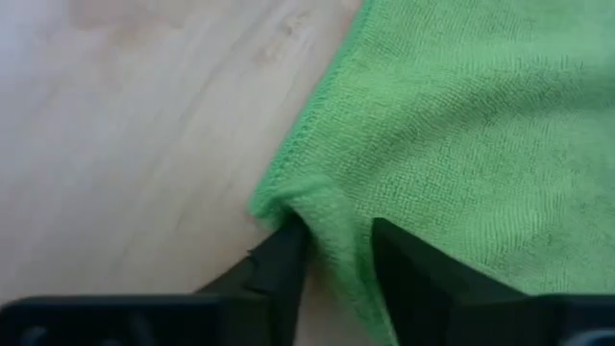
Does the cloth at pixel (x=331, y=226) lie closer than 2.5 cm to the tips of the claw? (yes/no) yes
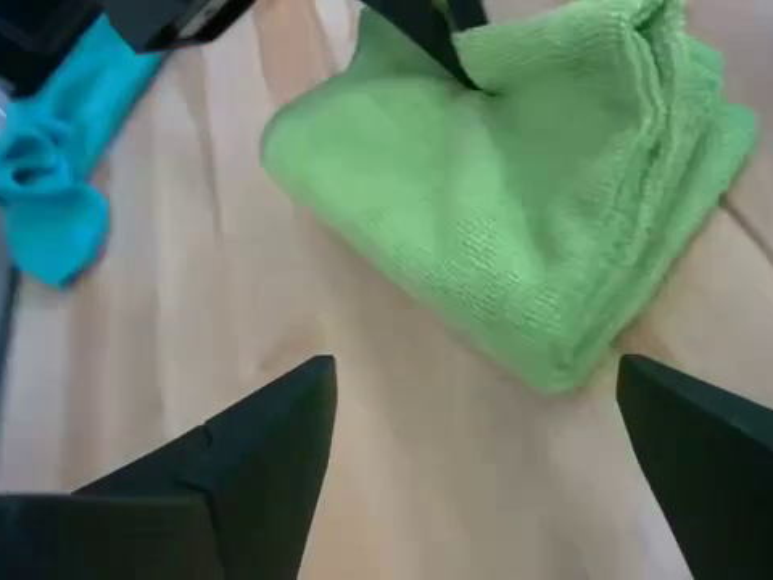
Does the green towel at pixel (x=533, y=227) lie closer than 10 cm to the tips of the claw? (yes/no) yes
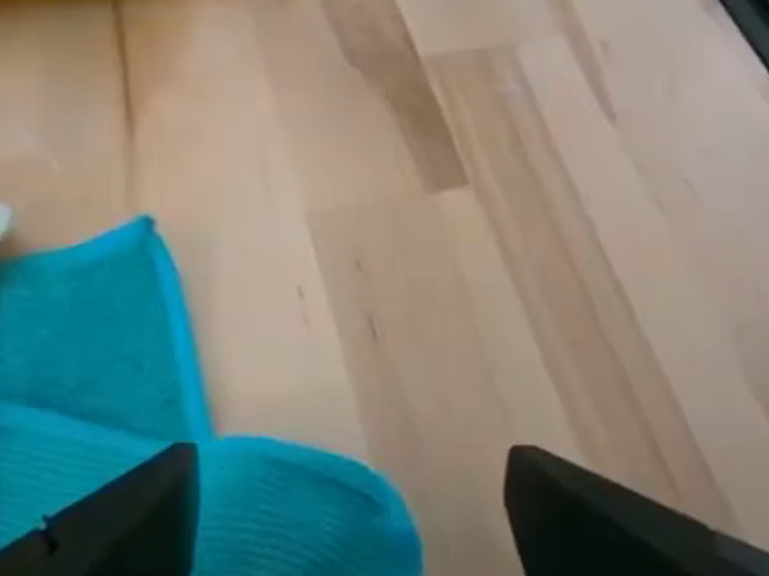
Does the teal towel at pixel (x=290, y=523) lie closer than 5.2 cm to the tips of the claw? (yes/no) yes
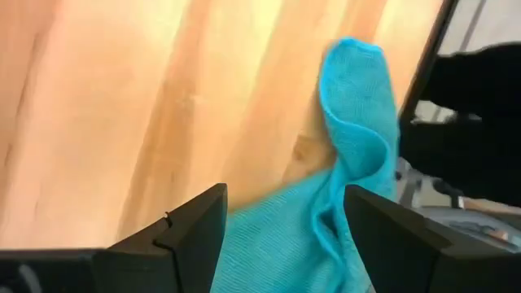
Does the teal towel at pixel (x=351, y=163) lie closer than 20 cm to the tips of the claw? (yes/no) yes
